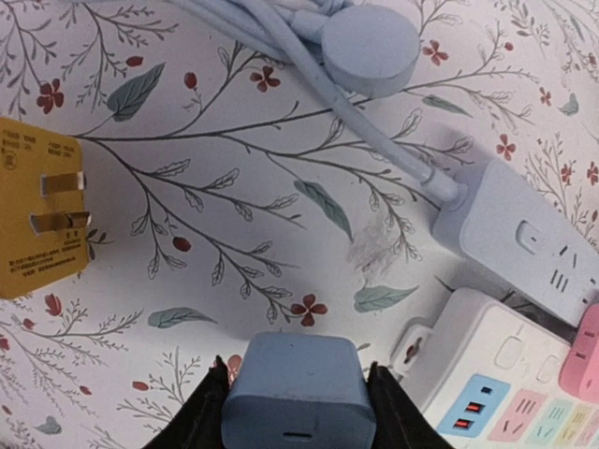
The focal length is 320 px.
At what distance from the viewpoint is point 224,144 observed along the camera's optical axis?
12.9cm

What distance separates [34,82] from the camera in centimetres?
11.6

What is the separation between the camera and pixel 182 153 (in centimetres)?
12.8

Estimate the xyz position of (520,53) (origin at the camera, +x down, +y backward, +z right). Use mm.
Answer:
(-100, -142, 135)

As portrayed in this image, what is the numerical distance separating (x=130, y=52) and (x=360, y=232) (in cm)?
13.6

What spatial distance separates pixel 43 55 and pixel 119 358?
162 mm

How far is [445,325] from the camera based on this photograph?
13.2 cm

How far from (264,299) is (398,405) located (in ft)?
0.26

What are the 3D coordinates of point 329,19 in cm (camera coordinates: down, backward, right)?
(-7.4, -10.2, 1.2)

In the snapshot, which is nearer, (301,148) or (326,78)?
(326,78)

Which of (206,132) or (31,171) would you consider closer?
(31,171)

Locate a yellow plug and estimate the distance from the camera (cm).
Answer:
[37,220], 8.8 cm

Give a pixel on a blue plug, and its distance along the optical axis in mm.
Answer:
(298, 393), 75 mm

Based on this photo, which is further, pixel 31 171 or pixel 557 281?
pixel 557 281

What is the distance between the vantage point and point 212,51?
12.6 cm

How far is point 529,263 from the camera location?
118 mm

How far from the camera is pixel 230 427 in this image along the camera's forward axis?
73 mm

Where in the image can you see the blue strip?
(524,243)

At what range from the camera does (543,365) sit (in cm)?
12.2

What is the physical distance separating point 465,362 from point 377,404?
0.07 m
